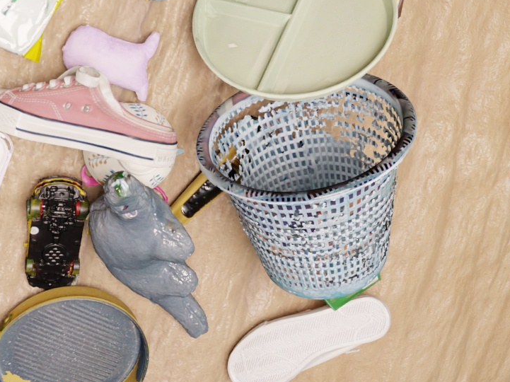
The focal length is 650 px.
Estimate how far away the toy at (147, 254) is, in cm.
76.1
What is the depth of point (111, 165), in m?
0.738
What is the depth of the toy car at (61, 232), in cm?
78.5
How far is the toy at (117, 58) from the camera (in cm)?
75.2
